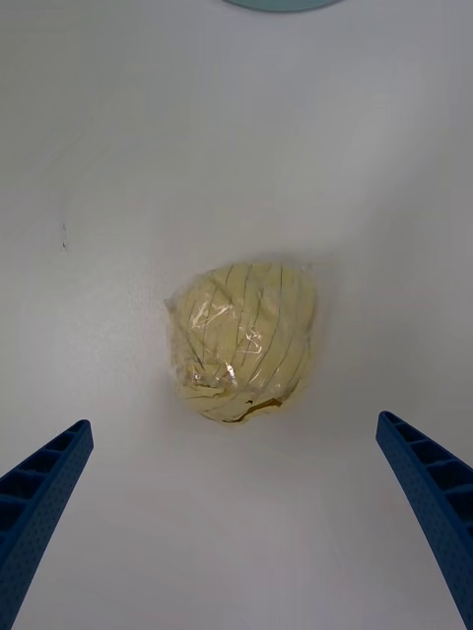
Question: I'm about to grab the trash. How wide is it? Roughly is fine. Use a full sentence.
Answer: The span of the trash from edge to edge is 55 millimeters.

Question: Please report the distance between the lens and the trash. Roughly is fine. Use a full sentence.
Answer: The distance from the camera to the trash comes out to 138 millimeters.

